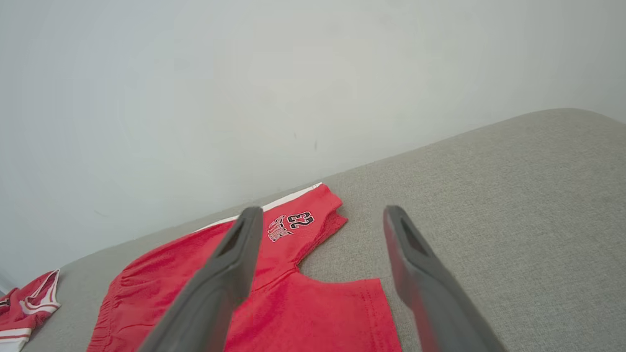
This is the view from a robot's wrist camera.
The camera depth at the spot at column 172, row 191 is 71.4 cm.
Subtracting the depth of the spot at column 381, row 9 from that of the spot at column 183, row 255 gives -11.3 cm.
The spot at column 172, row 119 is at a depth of 63.2 cm.
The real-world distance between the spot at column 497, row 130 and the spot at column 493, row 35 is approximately 20.8 cm.
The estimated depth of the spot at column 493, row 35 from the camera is 51.5 cm.
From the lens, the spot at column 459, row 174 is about 35.9 cm away.
